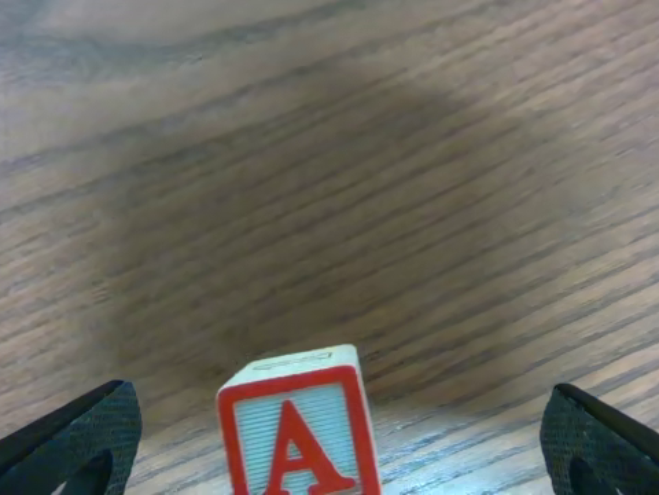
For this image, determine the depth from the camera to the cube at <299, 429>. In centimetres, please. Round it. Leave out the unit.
9
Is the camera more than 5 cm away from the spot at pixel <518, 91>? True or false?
true
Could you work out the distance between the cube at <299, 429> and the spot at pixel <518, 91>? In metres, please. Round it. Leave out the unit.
0.11
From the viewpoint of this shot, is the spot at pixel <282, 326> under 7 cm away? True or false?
false
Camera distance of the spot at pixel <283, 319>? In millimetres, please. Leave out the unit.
123
